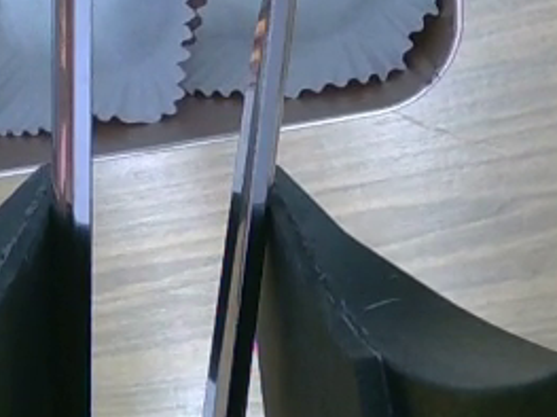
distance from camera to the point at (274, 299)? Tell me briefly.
Estimated at 9.4cm.
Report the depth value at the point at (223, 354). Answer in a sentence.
It's 13.1cm away.
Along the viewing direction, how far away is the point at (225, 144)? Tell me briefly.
26.3cm from the camera.
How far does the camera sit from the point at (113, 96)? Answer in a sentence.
The point at (113, 96) sits about 21.6cm away.
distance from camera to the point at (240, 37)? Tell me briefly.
Roughly 23.1cm from the viewpoint.
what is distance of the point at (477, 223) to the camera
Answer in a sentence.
It's about 28.4cm away.
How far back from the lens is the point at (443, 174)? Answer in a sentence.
Its depth is about 27.4cm.
